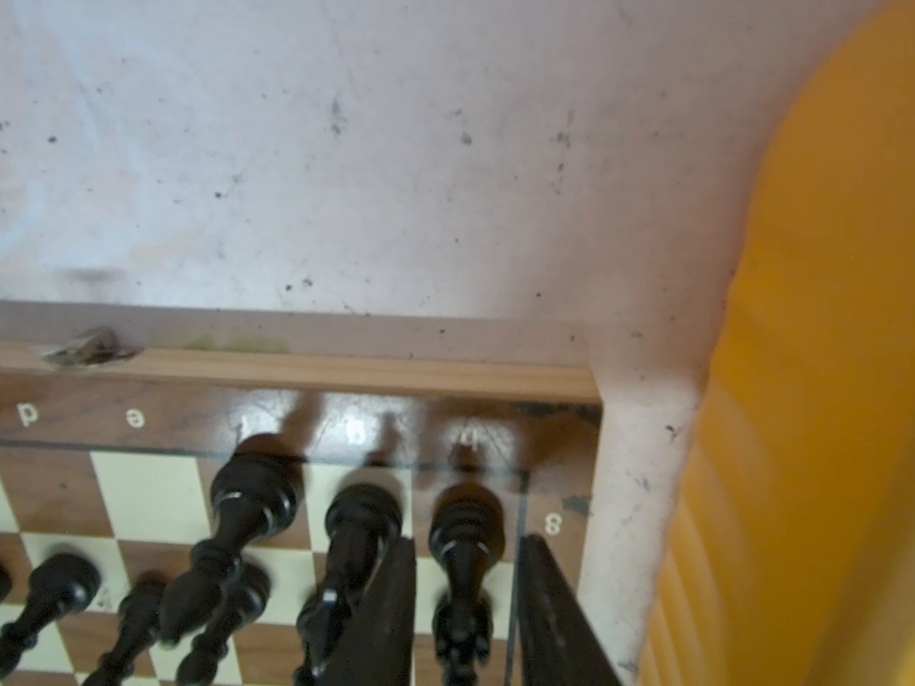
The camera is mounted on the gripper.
Is the gripper's horizontal pixel coordinate smaller or larger than the black chessman located at 66,578's, when x is measured from the left edge of the camera image? -> Larger.
Going by the picture, should the black chessman located at 66,578 be shifted right or left to make it less off-centre? -> Right.
